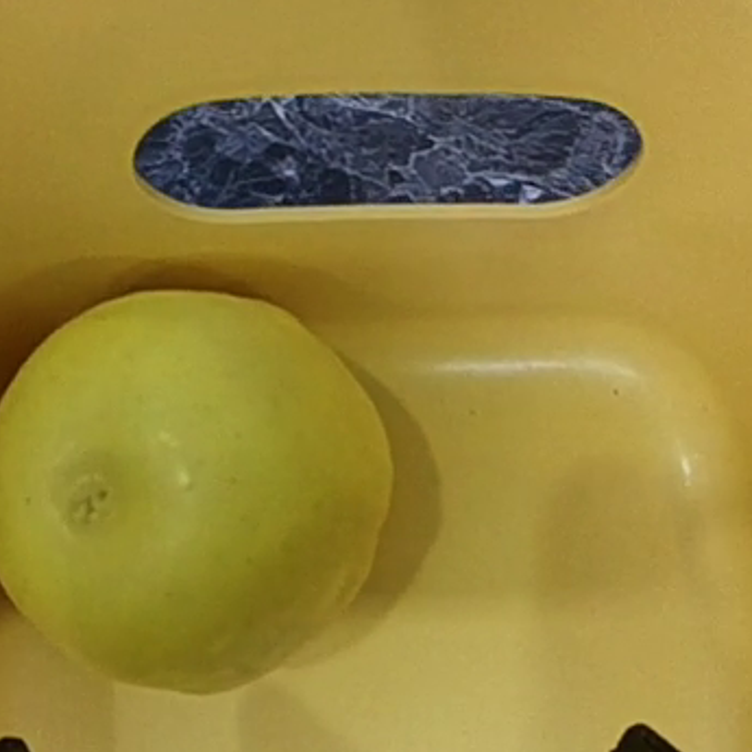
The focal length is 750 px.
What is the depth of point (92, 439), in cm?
10.6
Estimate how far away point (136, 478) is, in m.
0.104
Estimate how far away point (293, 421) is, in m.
0.113
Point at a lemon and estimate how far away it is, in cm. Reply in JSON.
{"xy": [186, 487], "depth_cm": 10.4}
